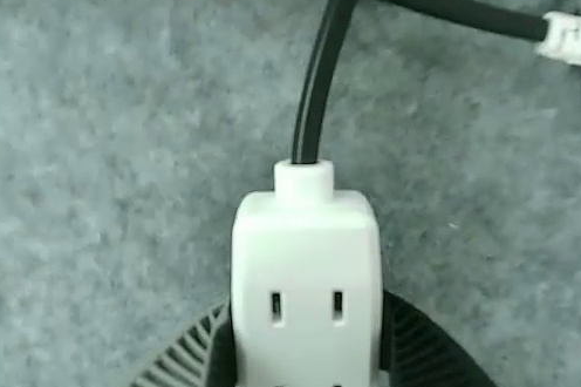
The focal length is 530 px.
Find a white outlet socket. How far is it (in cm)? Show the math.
Location: (308, 311)
Opposite edges: (231, 294), (382, 294)
Size in pixels = 382 − 231 = 151 px
Real size ≈ 3.1 cm
Depth = focal length × real size / size in pixels = 530 × 3.1 / 151 = 10.9 cm
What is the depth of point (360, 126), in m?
0.132
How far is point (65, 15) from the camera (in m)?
0.122
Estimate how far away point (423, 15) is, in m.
0.131
